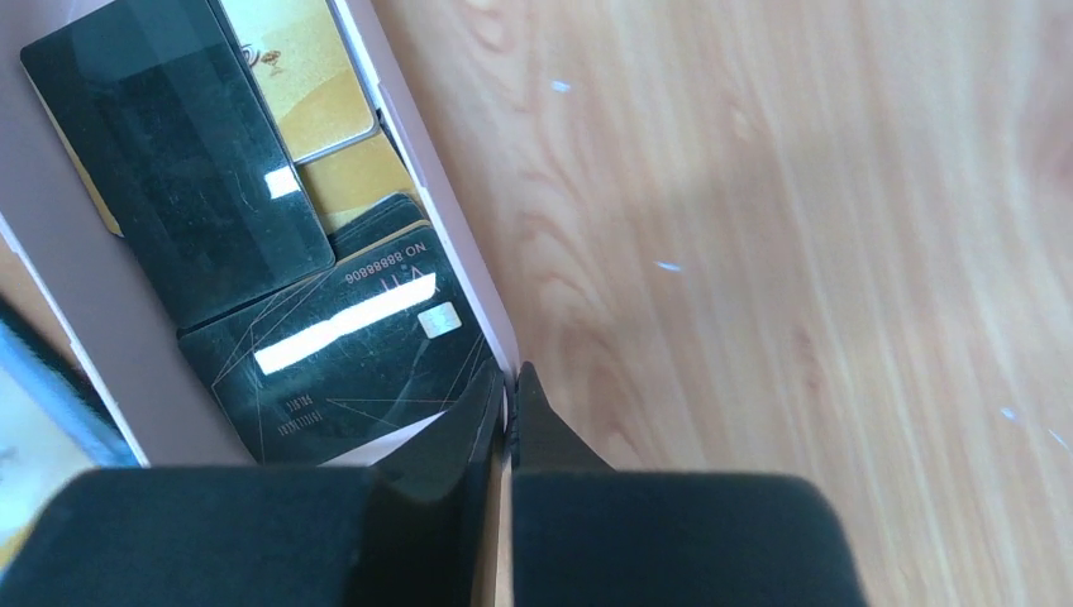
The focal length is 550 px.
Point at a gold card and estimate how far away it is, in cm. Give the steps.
Pixel: (296, 56)
Opposite edges: (257, 83), (343, 46)
Size in pixels = √((343 - 257)² + (83 - 46)²) = 94 px
True size ≈ 2.6 cm
Depth = focal length · true size / size in pixels = 550 · 2.6 / 94 = 15.2 cm
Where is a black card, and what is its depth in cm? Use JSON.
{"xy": [139, 76], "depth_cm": 14.5}
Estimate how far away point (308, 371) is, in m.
0.160
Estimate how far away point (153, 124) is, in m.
0.147
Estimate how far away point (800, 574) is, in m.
0.029
